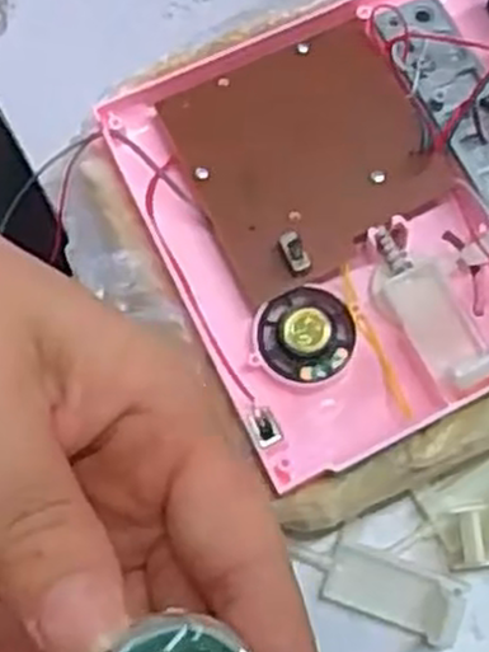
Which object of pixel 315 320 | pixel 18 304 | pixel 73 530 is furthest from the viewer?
pixel 315 320

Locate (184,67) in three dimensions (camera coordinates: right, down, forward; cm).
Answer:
(-1.9, -8.1, 29.8)

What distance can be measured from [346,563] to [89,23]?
8.45 inches

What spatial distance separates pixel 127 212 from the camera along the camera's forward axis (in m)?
0.30

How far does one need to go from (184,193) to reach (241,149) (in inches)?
0.89

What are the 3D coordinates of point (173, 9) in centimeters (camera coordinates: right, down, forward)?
(-2.7, -11.9, 35.5)

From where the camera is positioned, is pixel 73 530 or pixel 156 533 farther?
pixel 156 533

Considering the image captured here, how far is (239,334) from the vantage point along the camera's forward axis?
289mm

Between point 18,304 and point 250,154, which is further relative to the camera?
point 250,154

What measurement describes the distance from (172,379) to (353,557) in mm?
118

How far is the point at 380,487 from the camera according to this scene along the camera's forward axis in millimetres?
266

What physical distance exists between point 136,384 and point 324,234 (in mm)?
105

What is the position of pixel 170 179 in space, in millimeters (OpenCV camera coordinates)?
(-23, -46, 299)

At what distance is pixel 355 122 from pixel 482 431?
0.10 m

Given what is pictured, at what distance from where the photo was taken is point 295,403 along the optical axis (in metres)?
0.28

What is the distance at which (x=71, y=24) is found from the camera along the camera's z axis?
359 mm

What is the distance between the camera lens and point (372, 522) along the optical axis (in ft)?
0.99

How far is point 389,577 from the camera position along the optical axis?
0.957ft

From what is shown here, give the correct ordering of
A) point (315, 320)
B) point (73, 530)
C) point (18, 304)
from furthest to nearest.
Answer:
point (315, 320), point (18, 304), point (73, 530)

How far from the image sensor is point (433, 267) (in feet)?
0.93

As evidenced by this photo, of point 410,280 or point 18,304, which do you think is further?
point 410,280

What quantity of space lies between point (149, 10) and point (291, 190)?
11.2cm

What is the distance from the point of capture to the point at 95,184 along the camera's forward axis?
11.73 inches
